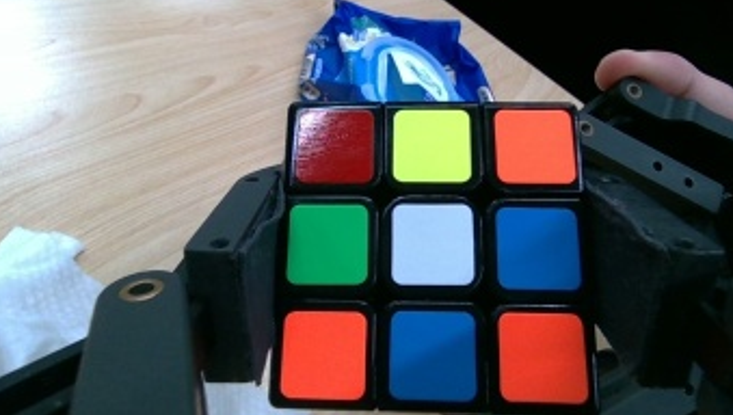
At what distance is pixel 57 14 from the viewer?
0.971 feet

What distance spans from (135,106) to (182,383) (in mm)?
252

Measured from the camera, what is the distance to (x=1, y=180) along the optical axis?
0.212 metres

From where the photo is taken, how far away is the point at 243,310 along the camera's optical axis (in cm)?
7.5

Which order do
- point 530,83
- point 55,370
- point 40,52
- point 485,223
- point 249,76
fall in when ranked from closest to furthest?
point 55,370 < point 485,223 < point 40,52 < point 249,76 < point 530,83

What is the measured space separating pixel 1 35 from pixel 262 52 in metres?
0.153

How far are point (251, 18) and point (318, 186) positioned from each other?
12.69 inches

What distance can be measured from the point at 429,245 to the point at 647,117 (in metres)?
0.090

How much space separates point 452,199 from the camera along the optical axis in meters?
0.091

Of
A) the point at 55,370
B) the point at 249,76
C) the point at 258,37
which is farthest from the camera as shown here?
the point at 258,37

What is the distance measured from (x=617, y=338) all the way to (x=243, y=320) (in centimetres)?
6.2

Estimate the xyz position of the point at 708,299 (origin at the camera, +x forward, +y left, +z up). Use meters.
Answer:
(0.067, -0.050, -0.013)

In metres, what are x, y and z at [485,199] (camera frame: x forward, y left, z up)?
(0.091, -0.023, 0.002)

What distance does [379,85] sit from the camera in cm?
30.7

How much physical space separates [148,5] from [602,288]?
1.173 feet

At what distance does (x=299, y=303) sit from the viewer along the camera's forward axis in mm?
90

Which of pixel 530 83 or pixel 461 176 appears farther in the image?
pixel 530 83

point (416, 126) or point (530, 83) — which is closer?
point (416, 126)

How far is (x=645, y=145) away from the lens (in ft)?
0.428

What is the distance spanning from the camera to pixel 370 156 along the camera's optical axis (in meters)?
0.093

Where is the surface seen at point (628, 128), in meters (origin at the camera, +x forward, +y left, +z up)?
(0.139, -0.079, 0.024)

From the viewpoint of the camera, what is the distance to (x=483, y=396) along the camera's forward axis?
82mm

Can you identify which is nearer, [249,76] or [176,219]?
[176,219]
